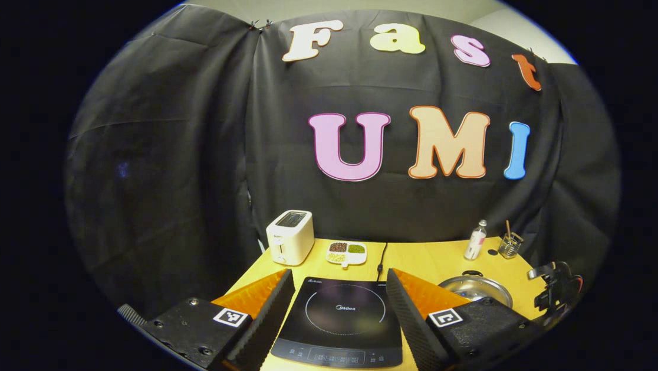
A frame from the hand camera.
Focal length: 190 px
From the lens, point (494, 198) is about 0.576 meters away.
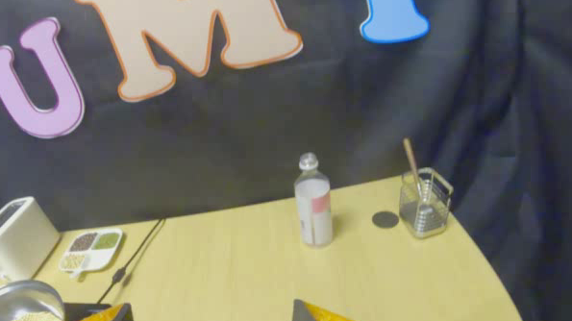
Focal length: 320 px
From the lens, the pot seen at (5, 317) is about 0.307 meters away.
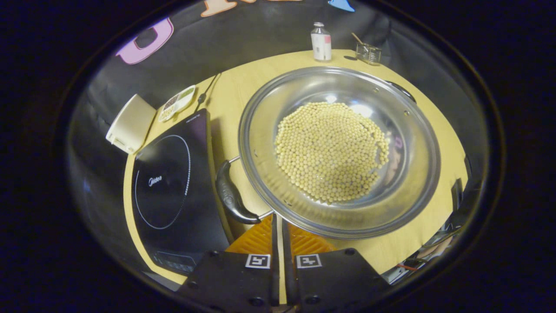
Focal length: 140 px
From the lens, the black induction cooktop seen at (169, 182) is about 0.167 meters away.
